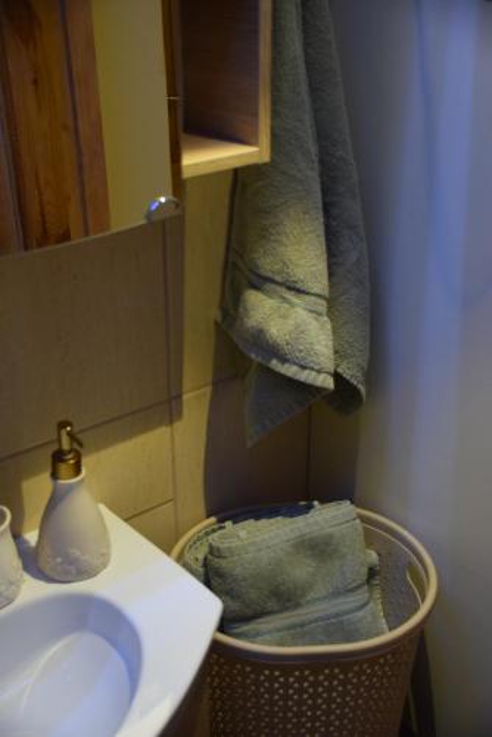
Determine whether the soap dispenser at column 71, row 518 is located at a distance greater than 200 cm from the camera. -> no
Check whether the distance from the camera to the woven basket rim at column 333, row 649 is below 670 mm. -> no
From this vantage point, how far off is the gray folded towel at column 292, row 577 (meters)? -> 1.712 m
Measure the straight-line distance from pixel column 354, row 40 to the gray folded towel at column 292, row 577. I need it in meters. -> 0.750 m
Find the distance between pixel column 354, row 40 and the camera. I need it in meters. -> 1.643 m
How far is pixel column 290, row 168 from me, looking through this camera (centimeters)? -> 156.1 cm
